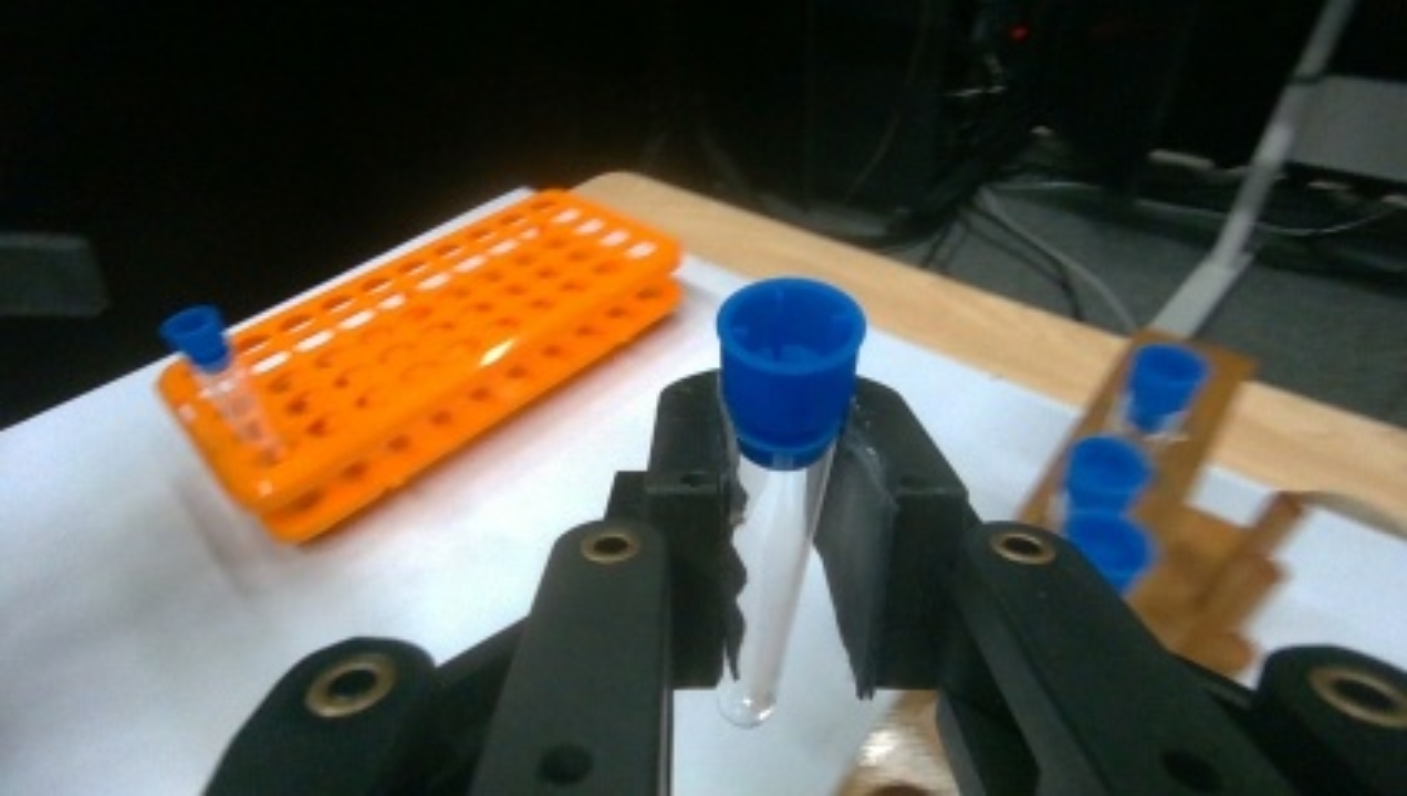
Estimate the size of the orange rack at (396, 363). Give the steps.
True size ≈ 24.0 cm
Edges: (212, 470), (620, 215)
Size in the image = √((620 - 212)² + (470 - 215)²) = 481 px
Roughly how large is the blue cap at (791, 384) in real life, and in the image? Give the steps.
True size ≈ 1.9 cm
Edges: (791, 280), (791, 465)
Size in the image = 465 - 280 = 185 px
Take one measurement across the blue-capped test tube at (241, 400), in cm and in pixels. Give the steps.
True size ≈ 6.6 cm
Edges: (183, 312), (278, 456)
Size in the image = √((278 - 183)² + (456 - 312)²) = 173 px
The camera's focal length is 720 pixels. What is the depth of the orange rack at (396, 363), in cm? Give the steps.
Distance from the camera = focal length · true size / size in the image = 720 · 24.0 / 481 = 35.9 cm
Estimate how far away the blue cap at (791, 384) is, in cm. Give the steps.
Distance from the camera = focal length · true size / size in the image = 720 · 1.9 / 185 = 7.4 cm
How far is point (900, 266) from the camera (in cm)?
48.3
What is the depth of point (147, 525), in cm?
33.3
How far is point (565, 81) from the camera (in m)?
1.348
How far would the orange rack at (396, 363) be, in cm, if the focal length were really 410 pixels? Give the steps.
Distance from the camera = focal length · true size / size in the image = 410 · 24.0 / 481 = 20.5 cm
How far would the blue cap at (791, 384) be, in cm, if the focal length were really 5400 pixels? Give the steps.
Distance from the camera = focal length · true size / size in the image = 5400 · 1.9 / 185 = 55.5 cm
